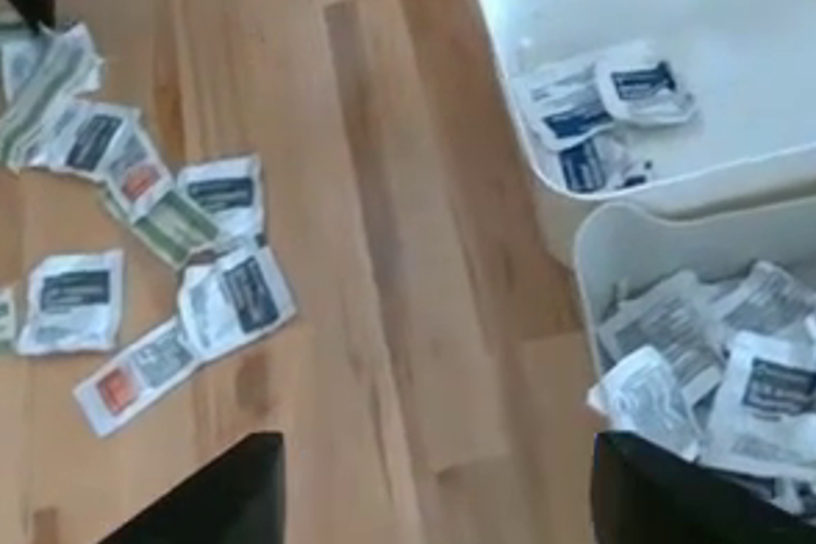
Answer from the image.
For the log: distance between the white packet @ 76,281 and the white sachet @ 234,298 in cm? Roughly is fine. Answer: 9
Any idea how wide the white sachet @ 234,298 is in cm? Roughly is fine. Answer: 5
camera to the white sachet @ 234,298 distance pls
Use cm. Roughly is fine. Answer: 44
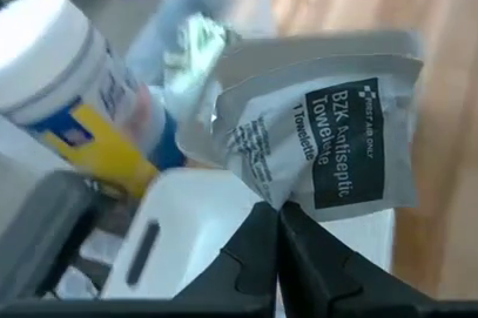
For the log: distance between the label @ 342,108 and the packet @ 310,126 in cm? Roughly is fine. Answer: 1
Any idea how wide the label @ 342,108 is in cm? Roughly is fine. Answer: 2
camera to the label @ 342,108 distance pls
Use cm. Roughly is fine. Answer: 10
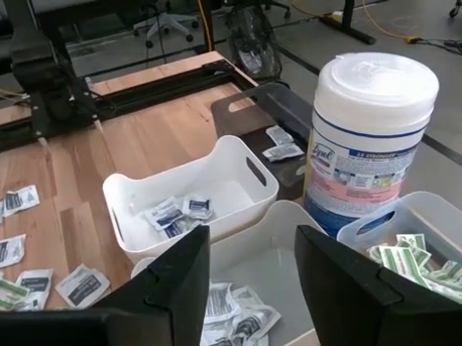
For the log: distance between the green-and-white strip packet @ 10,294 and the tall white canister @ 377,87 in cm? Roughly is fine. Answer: 47
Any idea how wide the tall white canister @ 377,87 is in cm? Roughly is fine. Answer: 9
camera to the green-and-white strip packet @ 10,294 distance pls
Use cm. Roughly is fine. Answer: 39
